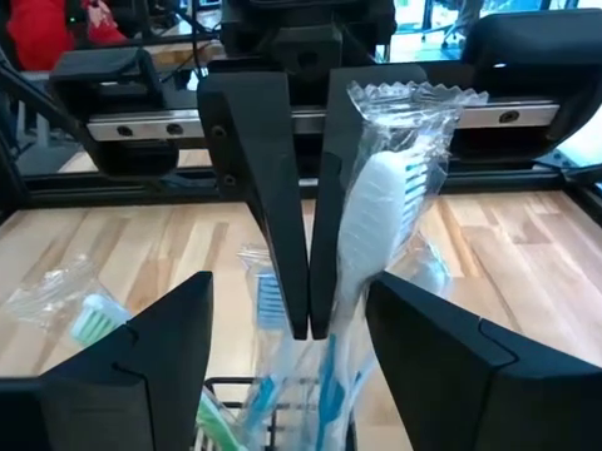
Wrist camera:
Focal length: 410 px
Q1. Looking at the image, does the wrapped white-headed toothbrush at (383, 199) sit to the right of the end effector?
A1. yep

